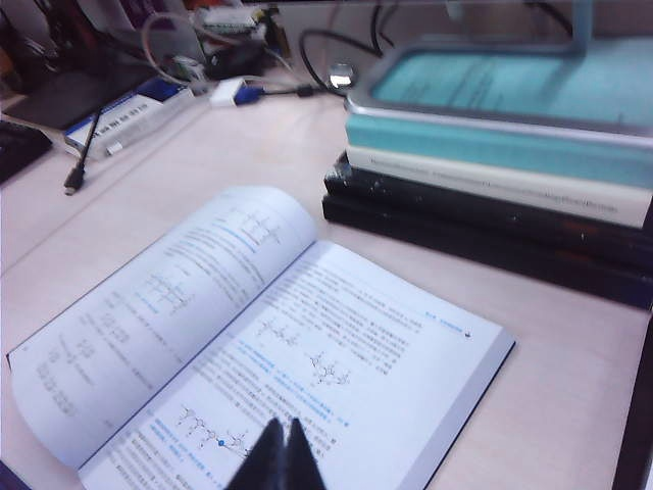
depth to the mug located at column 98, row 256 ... no mug in this image
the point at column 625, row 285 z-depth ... 33.6 centimeters
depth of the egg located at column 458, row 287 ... no egg in view
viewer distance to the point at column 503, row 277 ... 38.4 centimeters
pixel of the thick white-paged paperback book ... column 277, row 338
